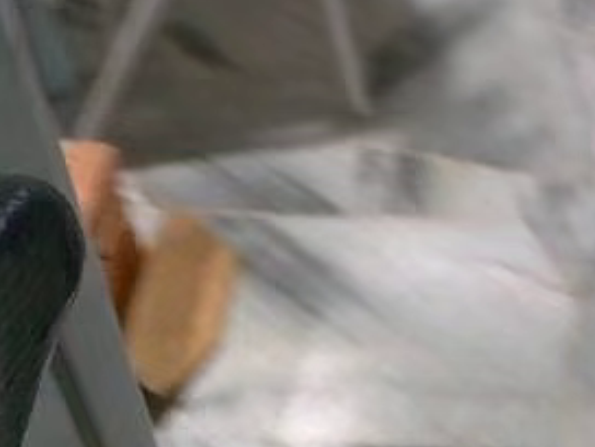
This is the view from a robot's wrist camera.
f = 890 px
distant one of the surface at (x=362, y=345), the surface at (x=414, y=139) ... surface at (x=414, y=139)
spatial distance the surface at (x=414, y=338) to the surface at (x=99, y=189) (centimeters) ... 40
the surface at (x=99, y=189) depth (from camera) (centimeters) ... 94
the surface at (x=451, y=373) distance from the surface at (x=362, y=345) (centimeters) ... 11
distance between the surface at (x=414, y=139) and the surface at (x=480, y=294) (centimeters) ... 27
